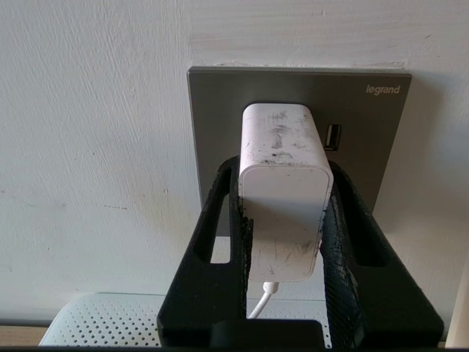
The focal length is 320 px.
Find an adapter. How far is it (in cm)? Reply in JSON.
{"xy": [284, 192], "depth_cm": 9.9}
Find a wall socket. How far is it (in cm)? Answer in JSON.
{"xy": [359, 123], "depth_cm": 12.9}
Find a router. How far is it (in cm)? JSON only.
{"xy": [104, 321], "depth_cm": 21.3}
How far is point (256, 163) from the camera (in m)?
0.095
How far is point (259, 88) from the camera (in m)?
0.124
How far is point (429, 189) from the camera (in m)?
0.163
